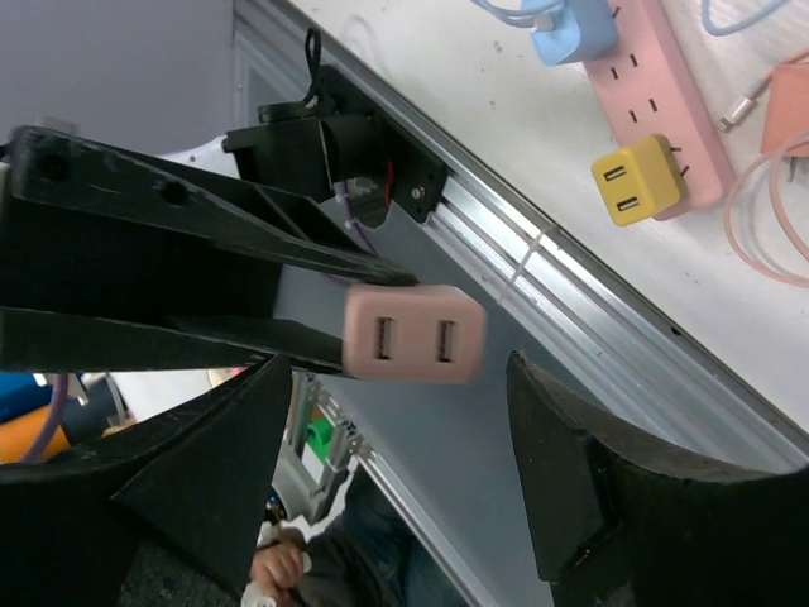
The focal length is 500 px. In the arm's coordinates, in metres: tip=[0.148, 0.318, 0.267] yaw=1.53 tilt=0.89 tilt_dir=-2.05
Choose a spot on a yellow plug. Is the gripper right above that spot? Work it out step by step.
Yellow plug: pixel (638, 177)
Spot straight below the gripper: (396, 362)
Gap right in the picture: about -0.022 m (measured parallel to the ground, though from here the point appears right of the landing spot)
Gap up in the picture: about 0.015 m
Picture right, in the arm's axes = (cos(yaw), sin(yaw)) = (cos(1.53), sin(1.53)) = (0.041, 0.999)
Picture up, in the arm's axes = (-sin(yaw), cos(yaw)) = (-0.999, 0.041)
Move = gap right * picture right + gap up * picture up = -0.022 * (0.041, 0.999) + 0.015 * (-0.999, 0.041) = (-0.016, -0.021) m
Target = tip + move = (0.148, 0.318) + (-0.016, -0.021) = (0.132, 0.297) m
Distance to move = sqrt((-0.016)^2 + (-0.021)^2) = 0.026 m
Lined up (within 0.02 m)? 0.026 >= 0.02, so no
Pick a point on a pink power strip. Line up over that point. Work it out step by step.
Pink power strip: pixel (645, 85)
Spot straight below the gripper: (396, 362)
Gap right in the picture: about -0.049 m (measured parallel to the ground, though from here the point appears right of the landing spot)
Gap up in the picture: about 0.053 m
Picture right, in the arm's axes = (cos(yaw), sin(yaw)) = (cos(1.53), sin(1.53)) = (0.041, 0.999)
Picture up, in the arm's axes = (-sin(yaw), cos(yaw)) = (-0.999, 0.041)
Move = gap right * picture right + gap up * picture up = -0.049 * (0.041, 0.999) + 0.053 * (-0.999, 0.041) = (-0.055, -0.047) m
Target = tip + move = (0.148, 0.318) + (-0.055, -0.047) = (0.093, 0.271) m
Distance to move = sqrt((-0.055)^2 + (-0.047)^2) = 0.072 m
Lined up before moving (within 0.02 m)? 0.072 >= 0.02, so no
